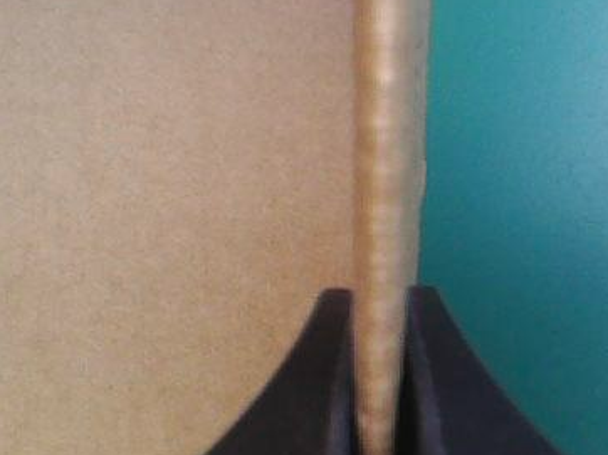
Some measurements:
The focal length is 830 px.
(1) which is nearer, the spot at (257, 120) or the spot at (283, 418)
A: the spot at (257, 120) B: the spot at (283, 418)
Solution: B: the spot at (283, 418)
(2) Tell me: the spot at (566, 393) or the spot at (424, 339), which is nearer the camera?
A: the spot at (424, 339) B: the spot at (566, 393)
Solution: A: the spot at (424, 339)
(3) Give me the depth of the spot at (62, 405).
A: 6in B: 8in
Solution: B: 8in
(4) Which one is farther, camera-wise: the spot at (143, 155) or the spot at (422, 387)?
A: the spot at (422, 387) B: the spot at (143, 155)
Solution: B: the spot at (143, 155)
